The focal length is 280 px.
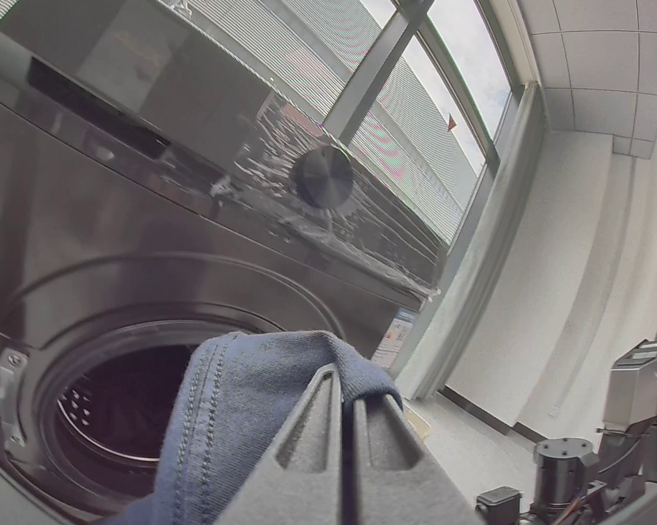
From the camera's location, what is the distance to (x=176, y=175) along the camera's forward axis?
17.9cm

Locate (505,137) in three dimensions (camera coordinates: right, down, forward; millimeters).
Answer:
(1521, -1032, 1928)

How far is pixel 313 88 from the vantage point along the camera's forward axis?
980 millimetres

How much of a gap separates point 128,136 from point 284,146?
0.12 metres

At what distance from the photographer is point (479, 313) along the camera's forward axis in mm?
2205

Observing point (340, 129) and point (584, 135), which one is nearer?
point (340, 129)

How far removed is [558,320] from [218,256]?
2.64m

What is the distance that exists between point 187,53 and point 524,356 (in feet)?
8.90

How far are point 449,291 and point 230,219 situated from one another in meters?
1.97

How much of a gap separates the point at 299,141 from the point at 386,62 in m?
1.07

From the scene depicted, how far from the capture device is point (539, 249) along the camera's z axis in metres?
2.08

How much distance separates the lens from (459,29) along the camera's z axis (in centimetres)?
127.6

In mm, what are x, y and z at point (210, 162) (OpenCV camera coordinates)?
(-87, -71, 184)

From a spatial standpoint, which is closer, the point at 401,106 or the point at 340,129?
the point at 340,129

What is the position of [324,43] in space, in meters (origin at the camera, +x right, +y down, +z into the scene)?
(-0.025, -0.902, 0.924)

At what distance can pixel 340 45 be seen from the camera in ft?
3.17

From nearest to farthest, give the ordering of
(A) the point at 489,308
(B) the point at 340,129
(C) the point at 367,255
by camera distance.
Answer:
(C) the point at 367,255, (B) the point at 340,129, (A) the point at 489,308

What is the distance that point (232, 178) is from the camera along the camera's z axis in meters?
0.20

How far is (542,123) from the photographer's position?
81.23 inches

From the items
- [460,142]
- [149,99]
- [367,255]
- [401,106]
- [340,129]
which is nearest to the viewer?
[149,99]

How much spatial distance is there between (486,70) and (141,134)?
242.0 cm

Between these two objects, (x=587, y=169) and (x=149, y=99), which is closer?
(x=149, y=99)

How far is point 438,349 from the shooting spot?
72.99 inches
